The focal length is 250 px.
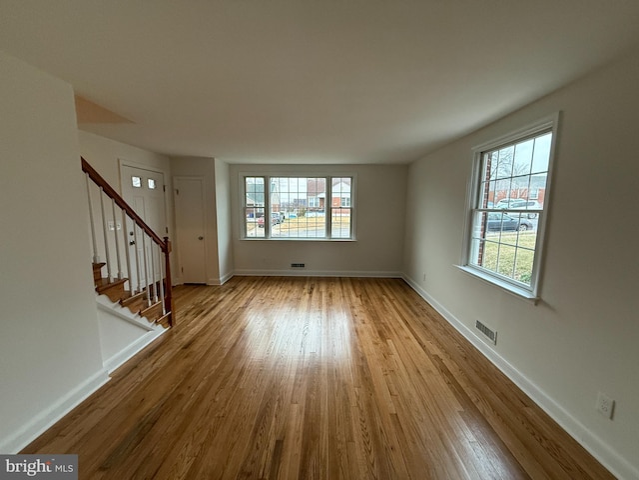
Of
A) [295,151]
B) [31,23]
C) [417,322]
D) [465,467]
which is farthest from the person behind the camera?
[295,151]

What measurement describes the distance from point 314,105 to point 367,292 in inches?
127

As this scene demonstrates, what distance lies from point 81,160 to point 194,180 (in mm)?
2698

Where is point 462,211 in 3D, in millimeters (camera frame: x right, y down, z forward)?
(1725, -343, 3033)

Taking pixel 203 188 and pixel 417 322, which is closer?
pixel 417 322

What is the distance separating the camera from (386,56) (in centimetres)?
144

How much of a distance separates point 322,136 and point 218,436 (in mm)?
2974

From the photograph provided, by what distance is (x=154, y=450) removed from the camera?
151 cm

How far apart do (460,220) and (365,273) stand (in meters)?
2.62

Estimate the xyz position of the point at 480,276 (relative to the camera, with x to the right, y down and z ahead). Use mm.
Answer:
(1669, 377, 2607)

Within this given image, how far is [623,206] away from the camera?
1401mm

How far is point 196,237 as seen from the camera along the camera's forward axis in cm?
472

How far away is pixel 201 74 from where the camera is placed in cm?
164

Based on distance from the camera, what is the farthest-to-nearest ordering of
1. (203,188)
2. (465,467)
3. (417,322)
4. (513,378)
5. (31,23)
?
(203,188) > (417,322) > (513,378) > (465,467) > (31,23)

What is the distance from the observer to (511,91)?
183 cm

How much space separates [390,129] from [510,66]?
131 cm

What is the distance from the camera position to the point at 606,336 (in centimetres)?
148

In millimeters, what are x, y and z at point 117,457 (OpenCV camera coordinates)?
(-1174, 1261, 1463)

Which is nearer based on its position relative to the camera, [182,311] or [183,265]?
[182,311]

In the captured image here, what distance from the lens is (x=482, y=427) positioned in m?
1.69

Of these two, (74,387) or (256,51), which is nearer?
(256,51)

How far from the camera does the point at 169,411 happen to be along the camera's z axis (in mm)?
1802

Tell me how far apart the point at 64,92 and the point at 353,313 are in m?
3.54
